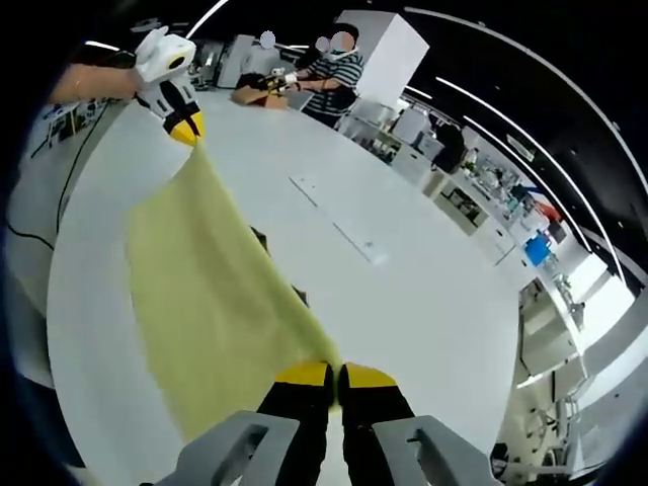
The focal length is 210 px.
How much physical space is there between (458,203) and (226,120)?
14.370 feet

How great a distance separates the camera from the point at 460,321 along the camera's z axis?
1.236 ft

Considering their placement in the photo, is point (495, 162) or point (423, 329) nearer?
point (423, 329)

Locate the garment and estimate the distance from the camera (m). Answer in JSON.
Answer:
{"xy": [203, 294], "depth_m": 0.189}

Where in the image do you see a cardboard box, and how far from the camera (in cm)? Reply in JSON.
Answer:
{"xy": [254, 94], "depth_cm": 89.0}

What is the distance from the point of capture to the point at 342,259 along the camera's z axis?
14.16 inches

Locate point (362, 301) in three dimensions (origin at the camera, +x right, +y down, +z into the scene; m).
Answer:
(0.045, 0.059, 0.317)

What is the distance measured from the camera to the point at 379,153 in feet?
8.15

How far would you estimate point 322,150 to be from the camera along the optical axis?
0.70 meters

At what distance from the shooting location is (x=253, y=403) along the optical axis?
14.8 centimetres

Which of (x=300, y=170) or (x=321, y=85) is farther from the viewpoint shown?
(x=321, y=85)

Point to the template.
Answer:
(261, 240)

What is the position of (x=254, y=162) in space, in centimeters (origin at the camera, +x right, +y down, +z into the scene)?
(-19.6, -25.0, 47.1)

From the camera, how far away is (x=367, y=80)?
76.89 inches

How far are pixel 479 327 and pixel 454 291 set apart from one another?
0.357ft

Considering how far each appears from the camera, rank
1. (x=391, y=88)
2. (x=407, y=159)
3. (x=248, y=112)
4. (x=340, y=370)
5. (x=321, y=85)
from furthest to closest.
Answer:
(x=391, y=88) > (x=407, y=159) > (x=321, y=85) > (x=248, y=112) > (x=340, y=370)

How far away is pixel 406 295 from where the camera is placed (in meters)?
0.36

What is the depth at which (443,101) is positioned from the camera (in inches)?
145.38

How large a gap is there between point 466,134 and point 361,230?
19.043ft

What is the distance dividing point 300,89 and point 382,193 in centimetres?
114.7
